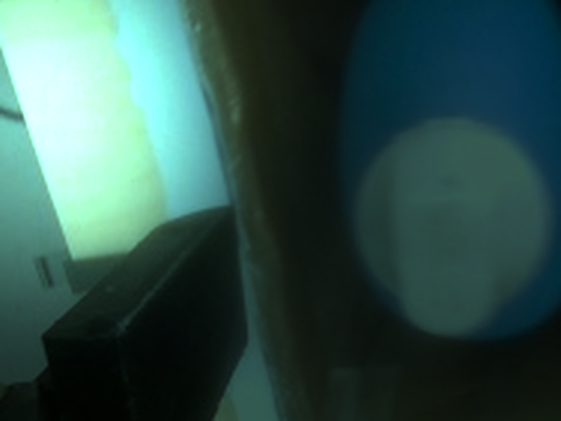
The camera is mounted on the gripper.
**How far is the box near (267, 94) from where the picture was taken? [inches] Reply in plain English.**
Around 6.5 inches.

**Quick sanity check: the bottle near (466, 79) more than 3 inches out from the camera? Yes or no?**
yes

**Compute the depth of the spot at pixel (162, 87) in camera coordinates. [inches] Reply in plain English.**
13.4 inches.

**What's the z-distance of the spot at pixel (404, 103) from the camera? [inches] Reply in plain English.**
Its depth is about 5.3 inches.

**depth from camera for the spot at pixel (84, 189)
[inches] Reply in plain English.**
15.4 inches or so.

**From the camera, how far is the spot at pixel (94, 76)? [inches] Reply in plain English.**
Close to 14.4 inches.

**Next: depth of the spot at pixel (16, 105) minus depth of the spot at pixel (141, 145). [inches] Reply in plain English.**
Looks like 31.7 inches.

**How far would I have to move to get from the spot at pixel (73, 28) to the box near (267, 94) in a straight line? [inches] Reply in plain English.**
That's roughly 9.1 inches.

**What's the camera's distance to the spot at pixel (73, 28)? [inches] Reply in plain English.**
I'd estimate 14.3 inches.

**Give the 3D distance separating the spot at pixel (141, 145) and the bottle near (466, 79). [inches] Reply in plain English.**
roughly 10.3 inches

